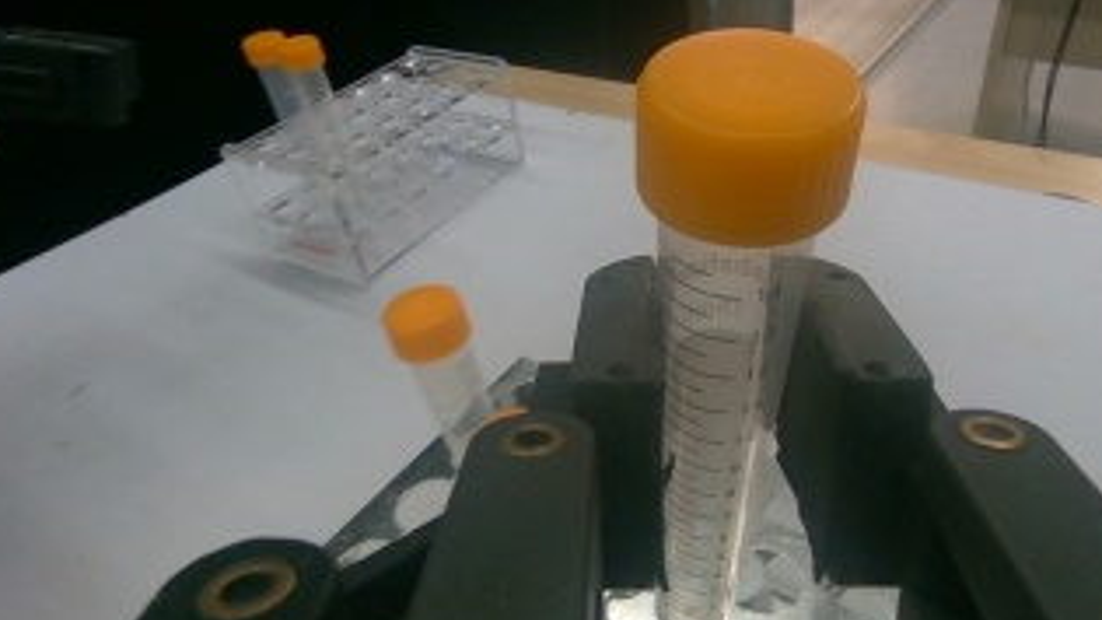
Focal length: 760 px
- In this photo, which way should my eyes move to go from the orange cap located at (425, 320) to the orange-capped tube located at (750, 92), right or left? Return JSON.
- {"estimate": "right"}
- Would moving the orange cap located at (425, 320) leftward in the camera view bring it horizontally closer to the orange-capped tube? Return JSON.
- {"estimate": "no"}
- A gripper starting at the camera moves straight at a fixed speed. Which of the orange-capped tube or the orange cap located at (425, 320) takes more time to reach? Return JSON.
- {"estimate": "the orange cap"}
